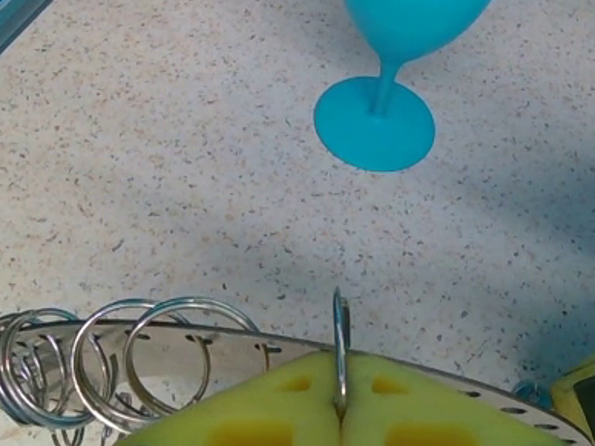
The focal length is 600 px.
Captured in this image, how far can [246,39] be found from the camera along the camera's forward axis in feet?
1.292

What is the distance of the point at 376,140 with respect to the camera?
1.153 feet

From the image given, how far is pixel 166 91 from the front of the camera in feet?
1.200

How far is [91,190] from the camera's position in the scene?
0.325m

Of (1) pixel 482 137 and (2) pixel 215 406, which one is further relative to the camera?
(1) pixel 482 137

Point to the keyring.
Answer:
[227, 342]

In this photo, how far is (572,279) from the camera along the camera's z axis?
0.316 meters

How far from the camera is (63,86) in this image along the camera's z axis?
361 millimetres

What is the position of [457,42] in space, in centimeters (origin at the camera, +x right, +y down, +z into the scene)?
(11.3, -12.8, 40.7)

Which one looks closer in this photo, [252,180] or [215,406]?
[215,406]

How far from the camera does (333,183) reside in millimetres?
338

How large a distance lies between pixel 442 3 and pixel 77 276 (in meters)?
0.213

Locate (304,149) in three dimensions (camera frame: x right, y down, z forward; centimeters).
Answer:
(0.4, -4.4, 34.9)

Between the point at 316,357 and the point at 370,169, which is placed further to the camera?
the point at 370,169

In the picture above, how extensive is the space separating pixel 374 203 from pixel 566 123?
0.149 metres

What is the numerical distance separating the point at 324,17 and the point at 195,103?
11.9 cm

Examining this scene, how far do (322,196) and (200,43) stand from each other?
5.58 inches

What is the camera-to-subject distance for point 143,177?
0.332 metres
